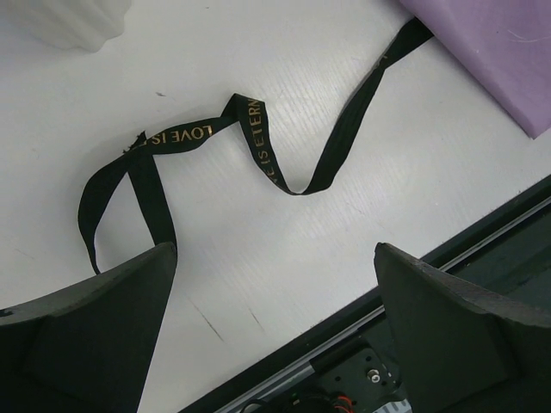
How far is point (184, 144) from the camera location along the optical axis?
284mm

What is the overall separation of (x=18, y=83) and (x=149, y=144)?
110mm

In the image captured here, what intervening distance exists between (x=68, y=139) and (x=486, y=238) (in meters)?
0.429

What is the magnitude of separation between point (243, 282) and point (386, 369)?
19.5 centimetres

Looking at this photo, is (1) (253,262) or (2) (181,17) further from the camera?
(1) (253,262)

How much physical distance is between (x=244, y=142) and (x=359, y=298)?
0.663 ft

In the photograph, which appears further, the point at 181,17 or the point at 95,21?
the point at 181,17

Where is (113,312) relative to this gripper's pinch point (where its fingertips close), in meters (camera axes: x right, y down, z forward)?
(-0.044, 0.011, -0.055)

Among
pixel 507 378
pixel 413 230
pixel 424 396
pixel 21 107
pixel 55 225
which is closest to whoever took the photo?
pixel 507 378

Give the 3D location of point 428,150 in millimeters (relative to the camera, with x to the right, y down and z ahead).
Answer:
(150, -62, 334)

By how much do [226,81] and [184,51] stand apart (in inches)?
1.62

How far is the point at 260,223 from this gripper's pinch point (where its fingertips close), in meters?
0.174

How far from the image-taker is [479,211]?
360 mm

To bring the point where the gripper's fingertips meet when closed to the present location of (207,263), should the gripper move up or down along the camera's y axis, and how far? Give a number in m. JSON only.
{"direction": "down", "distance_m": 0.032}

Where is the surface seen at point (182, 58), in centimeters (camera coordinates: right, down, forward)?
(-7.9, -12.8, 28.0)

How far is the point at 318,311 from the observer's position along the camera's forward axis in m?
0.356

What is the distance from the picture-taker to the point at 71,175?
28.6 centimetres

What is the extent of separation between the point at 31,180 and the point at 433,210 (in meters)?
0.377

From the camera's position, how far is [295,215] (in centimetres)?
32.7

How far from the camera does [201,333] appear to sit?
338 millimetres

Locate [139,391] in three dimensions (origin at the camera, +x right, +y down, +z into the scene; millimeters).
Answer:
(-46, 60, 112)

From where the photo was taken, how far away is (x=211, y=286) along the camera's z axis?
329mm

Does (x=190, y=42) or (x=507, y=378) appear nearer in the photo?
(x=507, y=378)

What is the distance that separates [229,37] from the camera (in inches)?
11.10

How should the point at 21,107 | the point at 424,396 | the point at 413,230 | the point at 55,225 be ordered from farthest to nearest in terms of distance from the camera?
the point at 413,230, the point at 55,225, the point at 21,107, the point at 424,396

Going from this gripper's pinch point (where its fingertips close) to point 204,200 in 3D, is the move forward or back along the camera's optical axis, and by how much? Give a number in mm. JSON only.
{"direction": "forward", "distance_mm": 160}

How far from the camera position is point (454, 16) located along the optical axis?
11.92 inches
